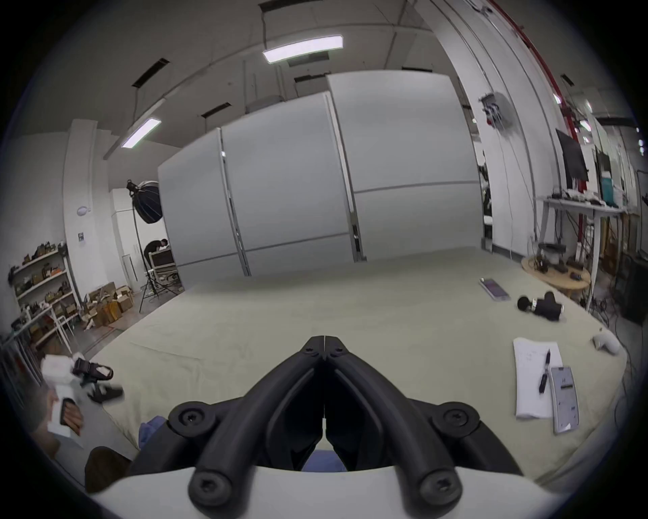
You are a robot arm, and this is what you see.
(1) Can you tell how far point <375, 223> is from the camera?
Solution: 4.8 ft
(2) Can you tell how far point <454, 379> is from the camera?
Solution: 0.9 ft
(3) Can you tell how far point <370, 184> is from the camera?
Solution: 4.5 ft
